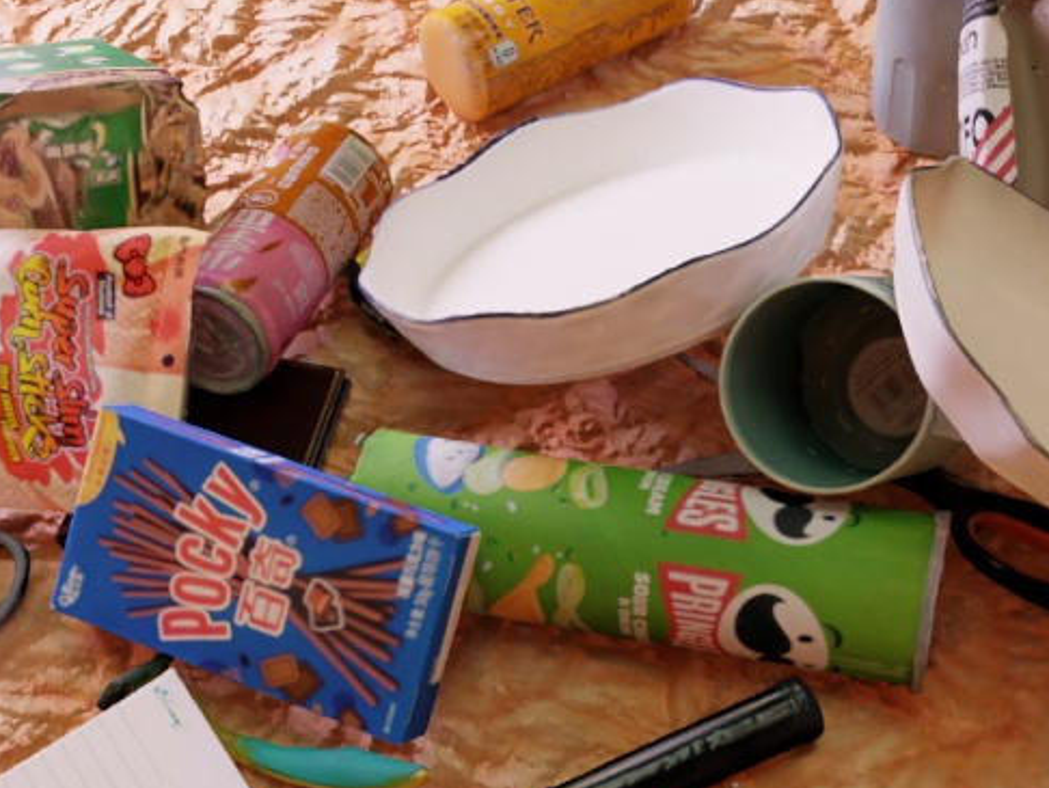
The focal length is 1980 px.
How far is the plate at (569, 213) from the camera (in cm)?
81.6
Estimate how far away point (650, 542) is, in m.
0.74
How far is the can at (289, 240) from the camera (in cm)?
89.1
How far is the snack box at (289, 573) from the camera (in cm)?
75.6
